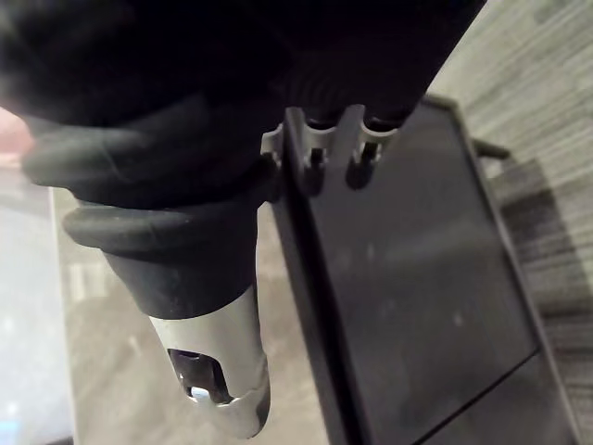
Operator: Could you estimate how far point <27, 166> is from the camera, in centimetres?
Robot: 5.2 cm
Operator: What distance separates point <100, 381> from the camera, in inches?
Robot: 8.3 in
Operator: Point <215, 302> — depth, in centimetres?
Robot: 6.8 cm
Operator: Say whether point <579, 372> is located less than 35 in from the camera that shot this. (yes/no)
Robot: yes
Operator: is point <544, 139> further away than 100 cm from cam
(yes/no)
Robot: no
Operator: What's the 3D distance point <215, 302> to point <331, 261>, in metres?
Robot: 0.205 m
